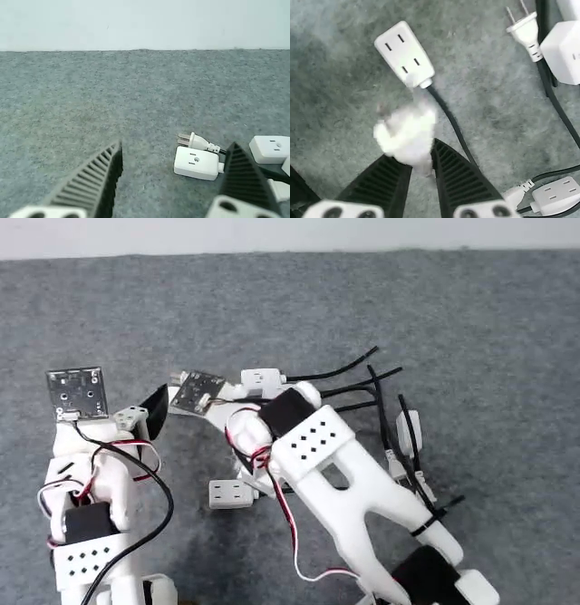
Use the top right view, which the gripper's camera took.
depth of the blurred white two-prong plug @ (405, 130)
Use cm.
10.5 cm.
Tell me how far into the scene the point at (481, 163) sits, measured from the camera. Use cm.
22.3 cm.
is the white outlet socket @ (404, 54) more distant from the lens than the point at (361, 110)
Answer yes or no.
No.
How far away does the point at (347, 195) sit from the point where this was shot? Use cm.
7.9 cm.
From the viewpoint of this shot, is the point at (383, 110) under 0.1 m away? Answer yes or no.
No.
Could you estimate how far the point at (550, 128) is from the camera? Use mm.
212 mm.
